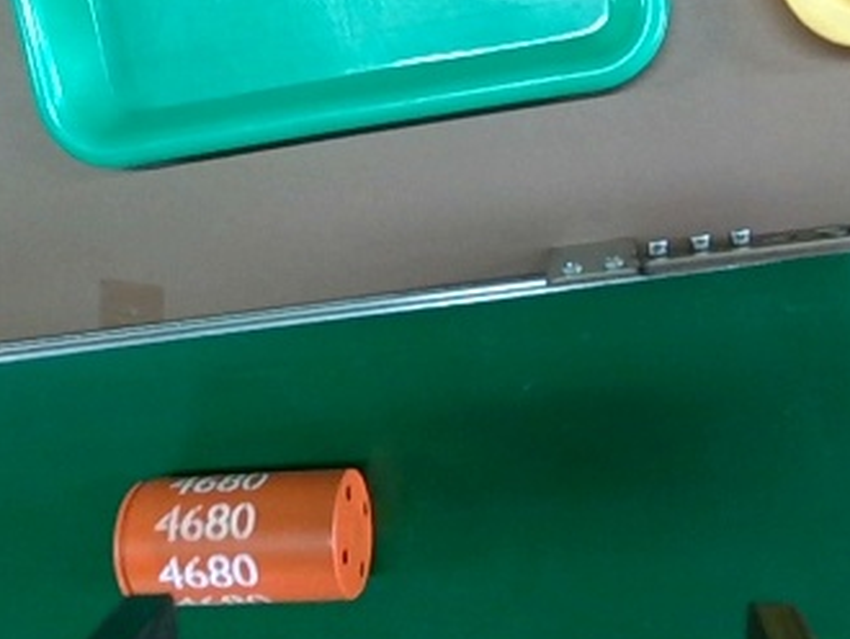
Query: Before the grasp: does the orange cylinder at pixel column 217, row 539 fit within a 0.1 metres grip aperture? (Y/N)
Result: Y
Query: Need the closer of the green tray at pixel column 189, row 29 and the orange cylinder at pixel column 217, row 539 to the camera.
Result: the orange cylinder
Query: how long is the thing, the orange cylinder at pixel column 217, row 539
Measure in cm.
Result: 9.2 centimetres
